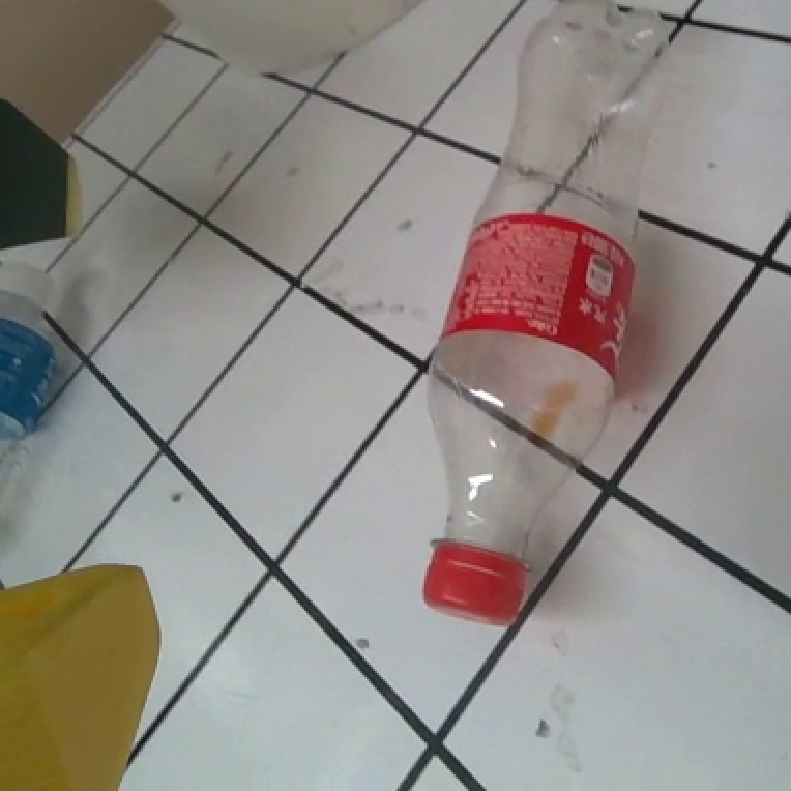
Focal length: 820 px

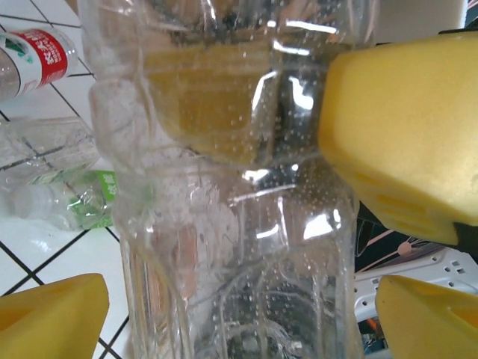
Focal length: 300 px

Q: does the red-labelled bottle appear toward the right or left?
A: left
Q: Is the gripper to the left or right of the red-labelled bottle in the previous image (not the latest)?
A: left
